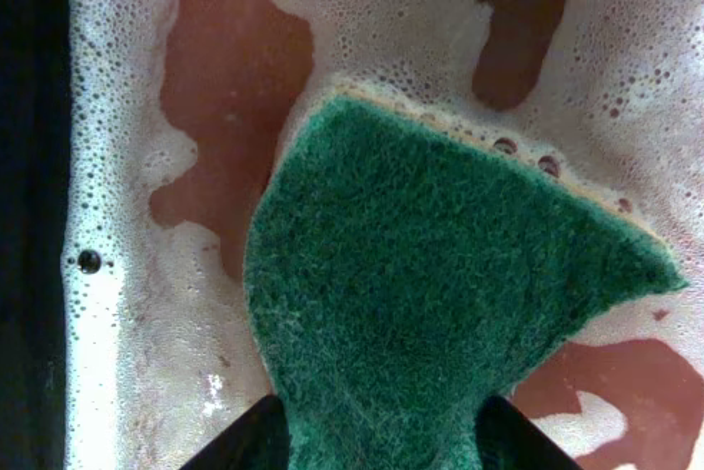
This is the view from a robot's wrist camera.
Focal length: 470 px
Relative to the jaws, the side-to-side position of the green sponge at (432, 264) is 0.010 m right.
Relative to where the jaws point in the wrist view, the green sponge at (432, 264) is 0.033 m up.
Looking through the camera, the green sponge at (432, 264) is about 0.088 m away.
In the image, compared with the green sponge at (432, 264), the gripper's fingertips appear lower.
